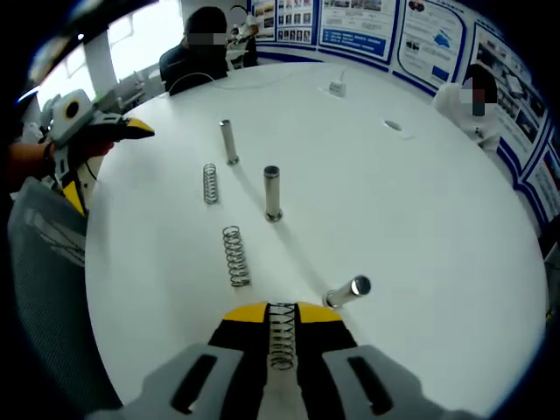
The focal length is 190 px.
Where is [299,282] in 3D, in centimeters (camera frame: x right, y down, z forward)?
(1.3, 5.4, 14.3)

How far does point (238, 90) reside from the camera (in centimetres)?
40.0

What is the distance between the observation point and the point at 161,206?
184 mm

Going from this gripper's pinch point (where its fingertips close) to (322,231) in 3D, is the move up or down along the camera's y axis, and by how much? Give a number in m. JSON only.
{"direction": "up", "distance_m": 0.048}

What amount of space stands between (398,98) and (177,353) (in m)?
0.833

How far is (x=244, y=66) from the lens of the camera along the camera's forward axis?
5.609ft

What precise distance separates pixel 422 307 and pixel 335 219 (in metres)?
0.129

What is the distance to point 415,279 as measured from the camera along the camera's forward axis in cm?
13.9

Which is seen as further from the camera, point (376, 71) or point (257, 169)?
point (376, 71)

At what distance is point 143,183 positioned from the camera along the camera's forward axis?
0.207 meters

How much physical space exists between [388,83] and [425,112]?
13.46 inches

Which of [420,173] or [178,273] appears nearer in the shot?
[178,273]

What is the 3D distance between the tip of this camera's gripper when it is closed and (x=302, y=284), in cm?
2.1

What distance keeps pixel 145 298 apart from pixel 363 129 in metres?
0.395

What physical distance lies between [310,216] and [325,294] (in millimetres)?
76

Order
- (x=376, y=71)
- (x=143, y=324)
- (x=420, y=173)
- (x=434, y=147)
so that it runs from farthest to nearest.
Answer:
(x=376, y=71) > (x=434, y=147) > (x=420, y=173) > (x=143, y=324)

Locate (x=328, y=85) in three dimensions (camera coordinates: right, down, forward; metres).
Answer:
(0.137, -0.397, 0.442)

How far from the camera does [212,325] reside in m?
0.120

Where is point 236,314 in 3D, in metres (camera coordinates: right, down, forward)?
(-0.024, 0.051, 0.083)

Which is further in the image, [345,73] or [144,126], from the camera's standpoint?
[345,73]

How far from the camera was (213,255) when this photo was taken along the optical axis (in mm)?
155

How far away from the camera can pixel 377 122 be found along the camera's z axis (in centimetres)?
30.9

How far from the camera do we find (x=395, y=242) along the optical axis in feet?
0.532

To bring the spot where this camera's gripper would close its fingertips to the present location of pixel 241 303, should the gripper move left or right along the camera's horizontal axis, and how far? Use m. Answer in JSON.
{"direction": "left", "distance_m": 0.037}

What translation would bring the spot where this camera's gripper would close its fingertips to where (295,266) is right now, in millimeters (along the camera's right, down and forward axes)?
(6, -20, 25)

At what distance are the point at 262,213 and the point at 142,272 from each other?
142 mm

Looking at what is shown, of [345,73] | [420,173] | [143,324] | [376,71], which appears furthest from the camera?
[376,71]
